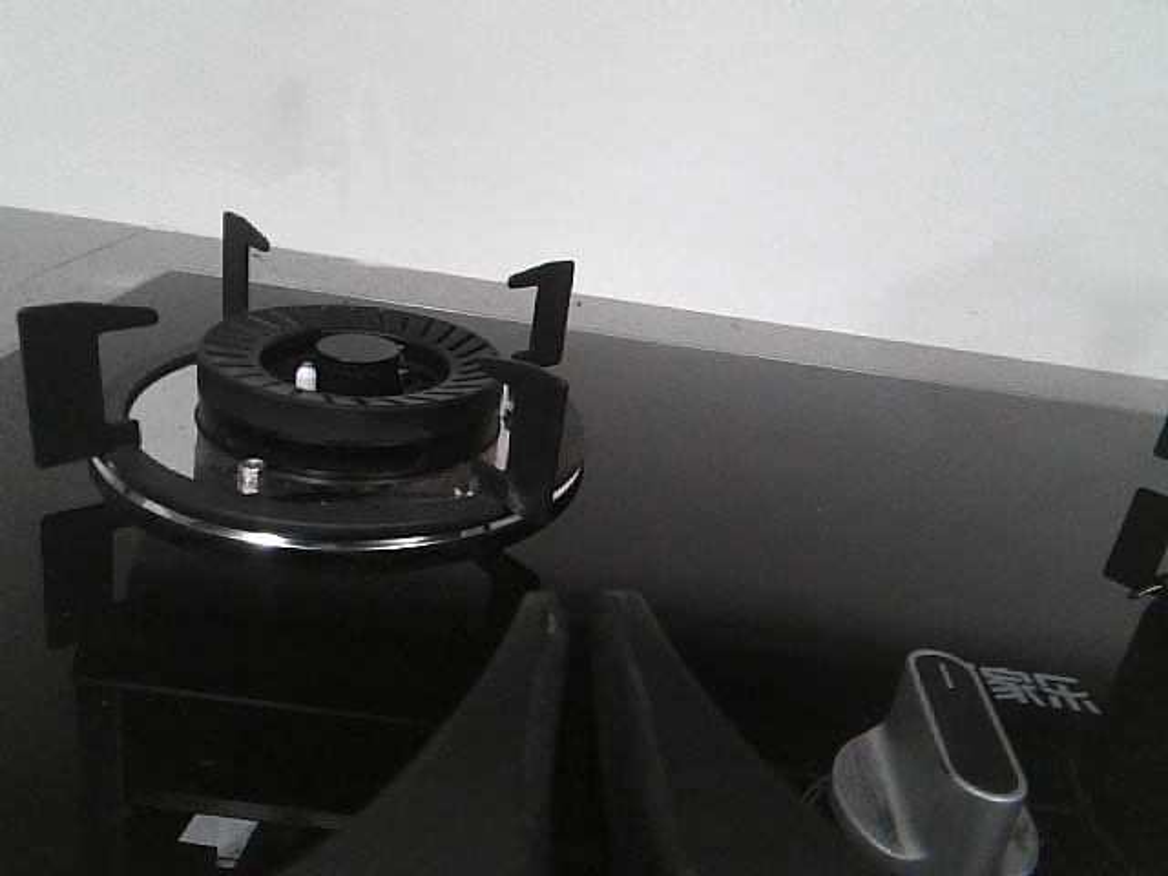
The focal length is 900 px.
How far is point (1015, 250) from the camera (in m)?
0.58
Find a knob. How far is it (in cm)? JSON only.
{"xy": [940, 749], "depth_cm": 17.7}
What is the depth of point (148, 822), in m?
0.18
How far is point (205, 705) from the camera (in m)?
0.21
